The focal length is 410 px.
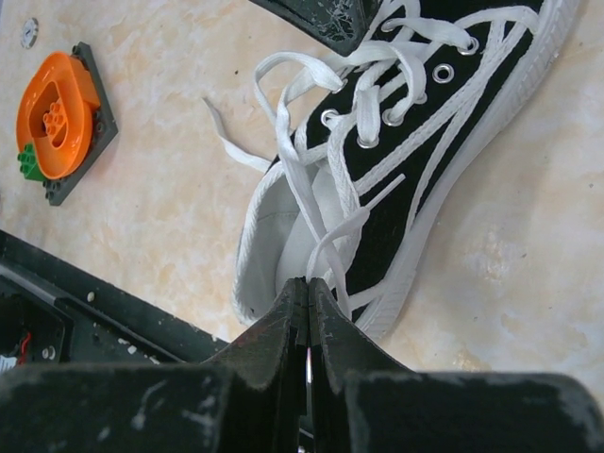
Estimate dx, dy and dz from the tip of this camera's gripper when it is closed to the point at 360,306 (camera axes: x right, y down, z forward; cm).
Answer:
(2.4, 1.4, 3.4)

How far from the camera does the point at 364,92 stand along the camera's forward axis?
6.61 inches

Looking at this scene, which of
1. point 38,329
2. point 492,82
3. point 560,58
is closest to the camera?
point 492,82

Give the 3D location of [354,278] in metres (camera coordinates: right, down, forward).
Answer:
(0.023, 0.023, 0.179)

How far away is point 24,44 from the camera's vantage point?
54.8 centimetres

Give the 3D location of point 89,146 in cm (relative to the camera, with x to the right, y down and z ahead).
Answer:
(-21.1, -7.9, 41.3)

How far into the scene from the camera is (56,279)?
460 millimetres

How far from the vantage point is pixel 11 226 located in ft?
1.728

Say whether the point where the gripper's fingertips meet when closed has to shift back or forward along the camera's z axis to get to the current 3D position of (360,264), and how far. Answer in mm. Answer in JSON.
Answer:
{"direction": "forward", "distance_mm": 29}

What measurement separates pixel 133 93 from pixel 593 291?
1.303 feet

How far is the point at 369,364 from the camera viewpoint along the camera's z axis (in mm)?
74

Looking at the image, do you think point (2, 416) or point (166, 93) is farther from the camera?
point (166, 93)

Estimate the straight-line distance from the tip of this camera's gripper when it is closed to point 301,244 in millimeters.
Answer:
55

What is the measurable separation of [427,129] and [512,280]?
90 millimetres

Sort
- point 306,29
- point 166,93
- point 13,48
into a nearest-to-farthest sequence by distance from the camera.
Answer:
point 306,29
point 166,93
point 13,48

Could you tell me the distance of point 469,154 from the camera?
18.6cm

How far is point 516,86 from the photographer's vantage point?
0.176 meters

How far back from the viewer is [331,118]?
6.98 inches

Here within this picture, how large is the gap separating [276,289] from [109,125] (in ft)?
0.967

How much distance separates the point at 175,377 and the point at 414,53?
0.583 ft

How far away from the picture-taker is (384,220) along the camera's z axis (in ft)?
0.574

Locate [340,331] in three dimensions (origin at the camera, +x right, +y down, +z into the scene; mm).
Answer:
(9, 24, 93)

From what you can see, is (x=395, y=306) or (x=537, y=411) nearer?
(x=537, y=411)

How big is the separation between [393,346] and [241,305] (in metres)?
0.096

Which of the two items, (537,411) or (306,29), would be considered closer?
(537,411)

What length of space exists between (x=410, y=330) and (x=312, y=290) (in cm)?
12.0

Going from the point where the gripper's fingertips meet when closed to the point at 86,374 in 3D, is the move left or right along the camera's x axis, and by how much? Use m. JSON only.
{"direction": "left", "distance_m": 0.020}
